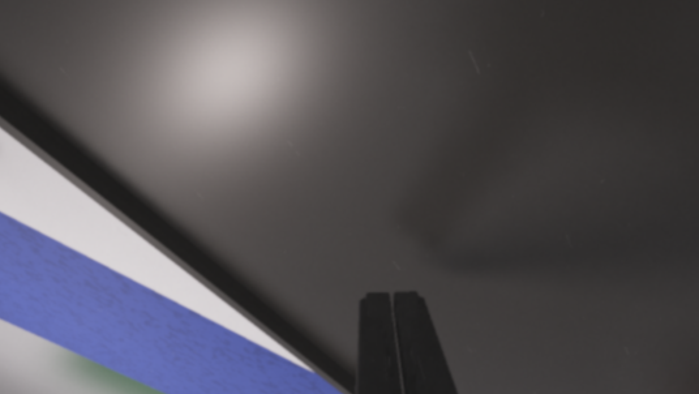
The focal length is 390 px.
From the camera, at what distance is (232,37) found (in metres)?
0.085

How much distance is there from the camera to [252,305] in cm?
17.8

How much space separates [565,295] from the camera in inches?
4.16

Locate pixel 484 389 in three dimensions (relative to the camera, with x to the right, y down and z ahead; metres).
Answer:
(0.058, 0.083, 0.167)

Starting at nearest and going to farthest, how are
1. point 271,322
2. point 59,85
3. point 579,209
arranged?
point 579,209
point 59,85
point 271,322

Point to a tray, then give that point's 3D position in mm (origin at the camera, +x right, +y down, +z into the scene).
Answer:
(428, 161), at (18, -8, 90)

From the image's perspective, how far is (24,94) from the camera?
0.424 ft

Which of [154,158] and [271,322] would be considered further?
[271,322]

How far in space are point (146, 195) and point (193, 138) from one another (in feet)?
0.159

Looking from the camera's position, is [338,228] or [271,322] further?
[271,322]

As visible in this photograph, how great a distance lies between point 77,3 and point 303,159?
6.3cm

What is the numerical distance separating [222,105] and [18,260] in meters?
0.295

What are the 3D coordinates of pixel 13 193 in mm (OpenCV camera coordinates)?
(-170, -2, 203)

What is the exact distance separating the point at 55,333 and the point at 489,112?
0.589 m

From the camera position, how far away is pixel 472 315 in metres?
0.129

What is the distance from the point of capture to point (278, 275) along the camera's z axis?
0.158 meters

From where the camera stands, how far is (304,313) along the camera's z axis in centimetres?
17.6

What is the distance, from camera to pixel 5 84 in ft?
0.422
